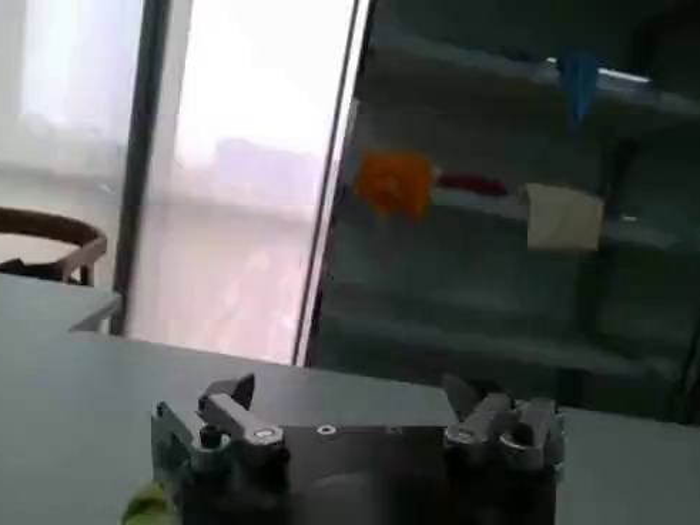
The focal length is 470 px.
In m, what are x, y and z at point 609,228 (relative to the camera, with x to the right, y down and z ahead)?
(0.671, -0.087, 1.254)

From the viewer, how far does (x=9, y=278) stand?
0.770m

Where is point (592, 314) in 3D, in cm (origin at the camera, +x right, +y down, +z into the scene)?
(82.1, 17.7, 163.7)

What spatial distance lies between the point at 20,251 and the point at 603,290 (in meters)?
2.072

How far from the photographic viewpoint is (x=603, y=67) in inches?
63.28

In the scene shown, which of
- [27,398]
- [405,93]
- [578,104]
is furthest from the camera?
[405,93]

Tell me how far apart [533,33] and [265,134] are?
37.74 inches

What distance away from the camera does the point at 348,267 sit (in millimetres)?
1589

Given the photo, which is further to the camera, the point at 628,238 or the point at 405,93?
the point at 405,93

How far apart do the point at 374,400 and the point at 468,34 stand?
1.372 metres

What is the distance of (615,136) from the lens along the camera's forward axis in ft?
5.248

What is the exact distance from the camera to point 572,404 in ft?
5.484

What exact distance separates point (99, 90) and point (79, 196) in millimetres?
394

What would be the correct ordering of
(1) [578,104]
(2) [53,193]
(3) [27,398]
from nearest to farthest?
1. (3) [27,398]
2. (1) [578,104]
3. (2) [53,193]

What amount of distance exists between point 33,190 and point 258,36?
1.016 metres

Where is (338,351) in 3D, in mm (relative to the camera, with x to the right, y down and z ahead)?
(-41, 303, 1601)

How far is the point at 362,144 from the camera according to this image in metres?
1.561

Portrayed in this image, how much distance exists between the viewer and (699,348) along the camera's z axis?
1.211 m

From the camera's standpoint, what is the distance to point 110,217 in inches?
68.07

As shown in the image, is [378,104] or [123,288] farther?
[123,288]

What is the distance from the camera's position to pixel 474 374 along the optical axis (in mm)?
1644

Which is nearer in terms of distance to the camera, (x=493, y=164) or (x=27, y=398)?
(x=27, y=398)

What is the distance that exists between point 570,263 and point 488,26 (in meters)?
0.832
